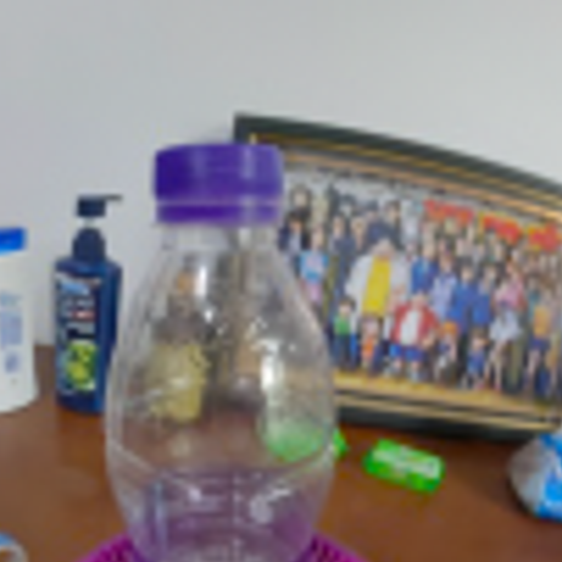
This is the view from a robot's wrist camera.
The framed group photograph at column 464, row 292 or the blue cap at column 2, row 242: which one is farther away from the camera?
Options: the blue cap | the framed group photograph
the framed group photograph
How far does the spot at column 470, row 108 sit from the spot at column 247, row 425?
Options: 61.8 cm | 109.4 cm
61.8 cm
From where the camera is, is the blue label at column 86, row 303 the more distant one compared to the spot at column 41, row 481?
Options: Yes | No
Yes
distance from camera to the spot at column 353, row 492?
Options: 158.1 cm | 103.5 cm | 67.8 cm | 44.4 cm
44.4 cm
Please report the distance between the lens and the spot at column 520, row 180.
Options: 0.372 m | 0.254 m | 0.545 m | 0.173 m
0.545 m
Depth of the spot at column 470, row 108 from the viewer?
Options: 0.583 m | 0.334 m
0.583 m
